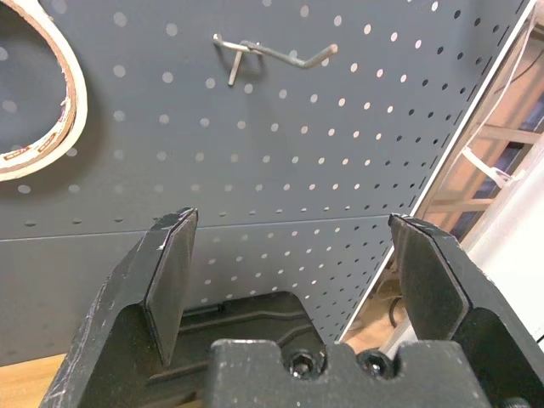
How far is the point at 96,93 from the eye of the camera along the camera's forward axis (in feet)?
0.602

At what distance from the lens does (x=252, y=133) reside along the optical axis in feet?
0.776

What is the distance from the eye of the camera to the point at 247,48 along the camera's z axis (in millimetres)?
196

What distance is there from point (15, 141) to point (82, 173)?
37 mm

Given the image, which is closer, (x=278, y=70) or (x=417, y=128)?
(x=278, y=70)

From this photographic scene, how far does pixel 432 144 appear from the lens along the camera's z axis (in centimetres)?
32.4

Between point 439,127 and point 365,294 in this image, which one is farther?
point 365,294

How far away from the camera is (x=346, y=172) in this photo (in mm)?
297

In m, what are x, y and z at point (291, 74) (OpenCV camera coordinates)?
(0.017, -0.086, 0.225)

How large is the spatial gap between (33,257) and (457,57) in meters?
0.358

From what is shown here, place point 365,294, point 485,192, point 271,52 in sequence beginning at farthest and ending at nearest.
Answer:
point 485,192, point 365,294, point 271,52

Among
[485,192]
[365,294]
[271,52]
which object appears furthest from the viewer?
[485,192]

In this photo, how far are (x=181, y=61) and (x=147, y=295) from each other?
157 mm

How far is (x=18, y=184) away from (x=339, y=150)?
223mm

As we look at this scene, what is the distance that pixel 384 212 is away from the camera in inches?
13.86

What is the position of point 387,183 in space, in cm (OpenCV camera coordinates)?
(11.8, -1.9, 32.7)

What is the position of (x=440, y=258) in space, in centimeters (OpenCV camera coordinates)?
(4.8, 1.5, 9.2)

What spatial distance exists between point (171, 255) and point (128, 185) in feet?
0.475

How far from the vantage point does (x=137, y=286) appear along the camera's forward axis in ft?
0.252

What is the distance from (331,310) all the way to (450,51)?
302 mm

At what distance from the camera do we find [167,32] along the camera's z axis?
7.18 inches

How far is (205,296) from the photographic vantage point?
305mm

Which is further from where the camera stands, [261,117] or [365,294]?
[365,294]
